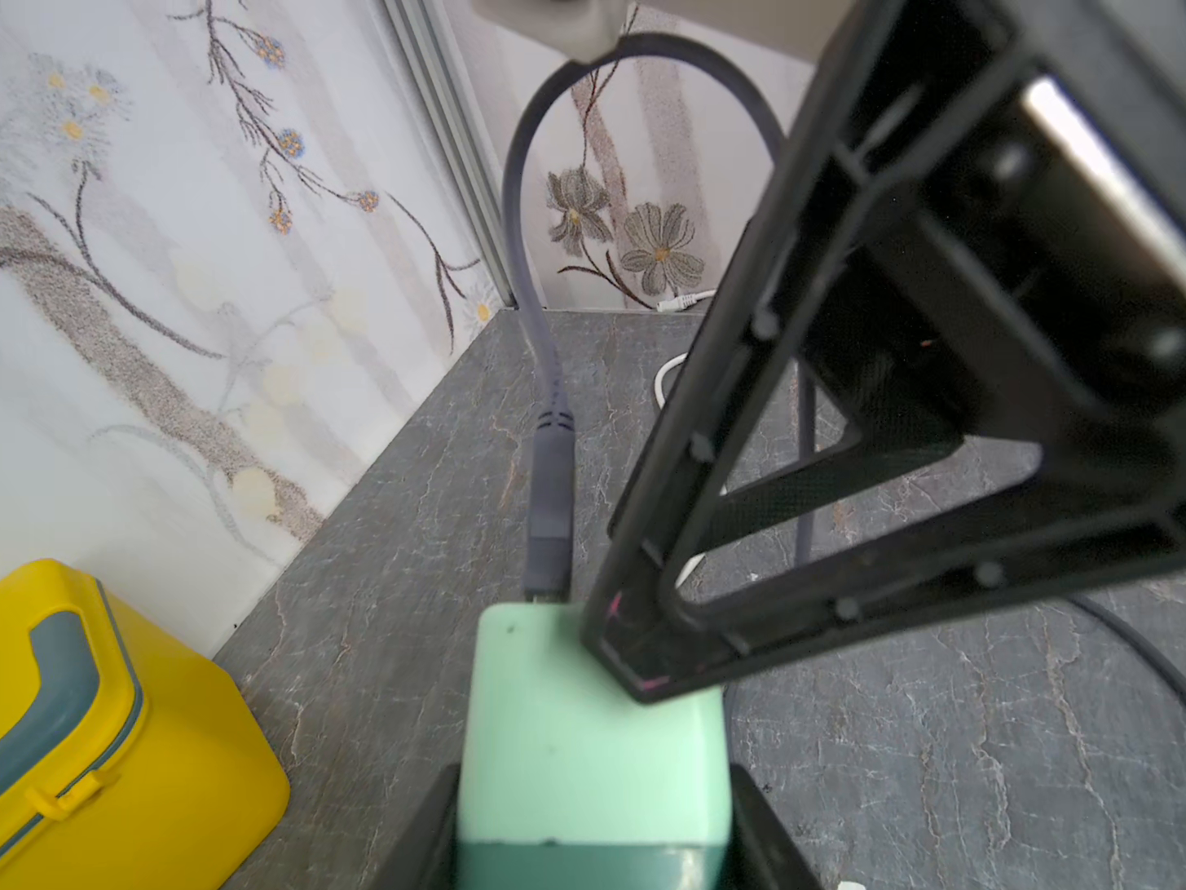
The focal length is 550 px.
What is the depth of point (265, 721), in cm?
39.2
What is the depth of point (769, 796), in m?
0.286
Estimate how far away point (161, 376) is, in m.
0.430
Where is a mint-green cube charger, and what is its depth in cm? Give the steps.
Position in the image: (595, 813)
Edges: (461, 779), (729, 783)
Apparent size = sqrt((729 - 461)^2 + (783 - 779)^2) = 268 px
True size ≈ 3.8 cm
Distance = focal length * true size / apparent size = 550 * 3.8 / 268 = 7.8 cm
